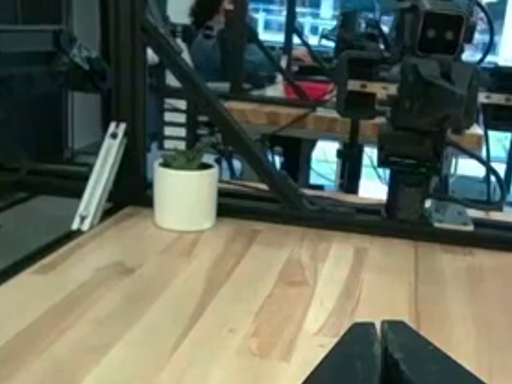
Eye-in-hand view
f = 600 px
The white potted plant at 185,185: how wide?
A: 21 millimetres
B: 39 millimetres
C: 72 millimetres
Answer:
C
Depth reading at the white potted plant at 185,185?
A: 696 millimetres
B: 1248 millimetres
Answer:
A
